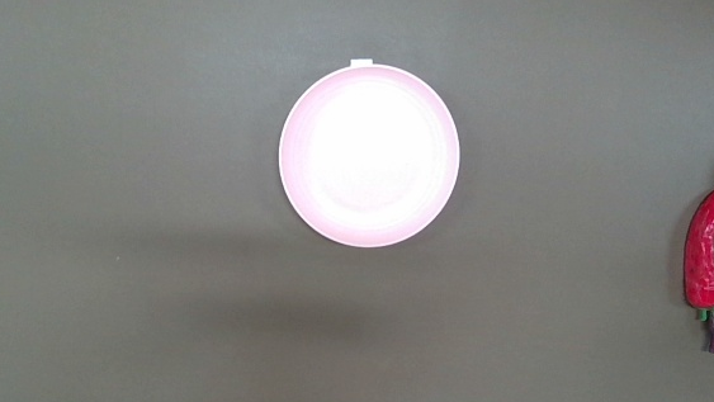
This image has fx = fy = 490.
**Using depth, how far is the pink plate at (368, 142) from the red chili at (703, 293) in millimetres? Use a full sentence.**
The distance of the pink plate at (368, 142) from the red chili at (703, 293) is about 448 mm.

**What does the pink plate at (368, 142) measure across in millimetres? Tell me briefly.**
The pink plate at (368, 142) is approximately 197 mm in width.

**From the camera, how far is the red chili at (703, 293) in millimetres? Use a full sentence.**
In this image, the depth of the red chili at (703, 293) is roughly 591 mm.

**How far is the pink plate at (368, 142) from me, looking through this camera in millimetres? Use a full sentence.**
In camera coordinates, the pink plate at (368, 142) has a depth of 550 mm.

